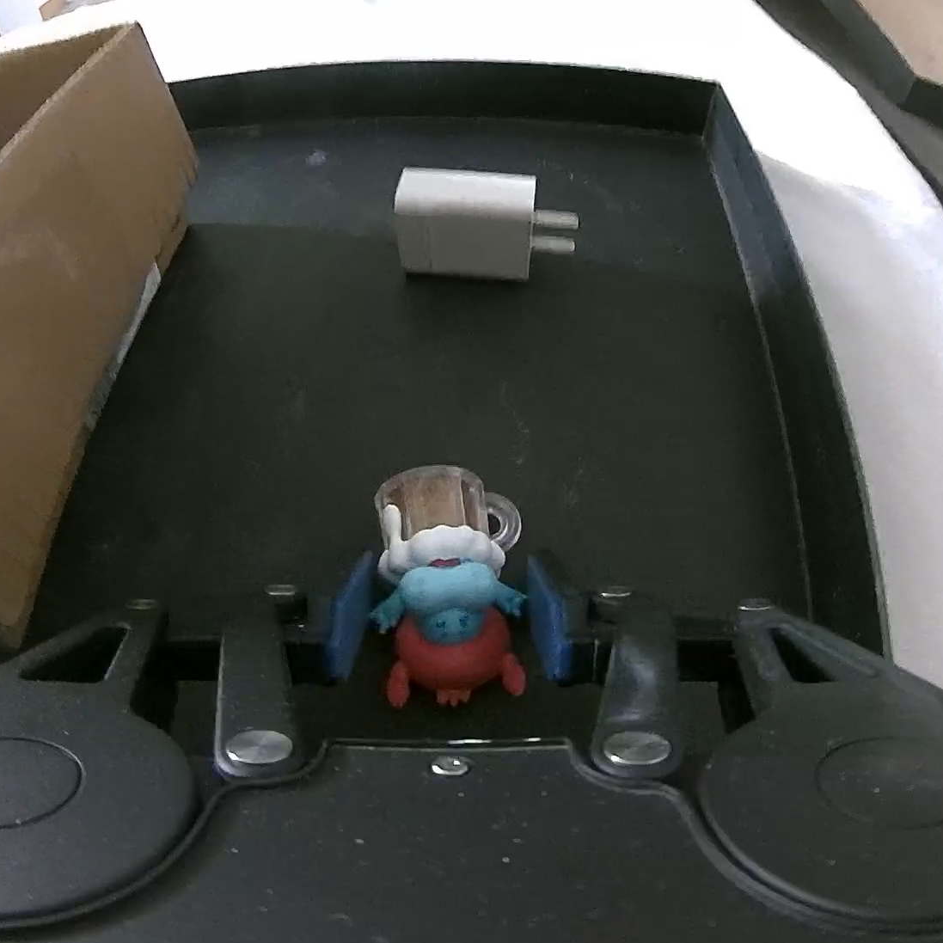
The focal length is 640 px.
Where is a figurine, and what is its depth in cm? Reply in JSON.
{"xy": [449, 603], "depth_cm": 11.6}
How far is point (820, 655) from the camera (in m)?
0.07
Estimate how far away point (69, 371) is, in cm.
16.1
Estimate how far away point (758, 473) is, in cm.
17.3
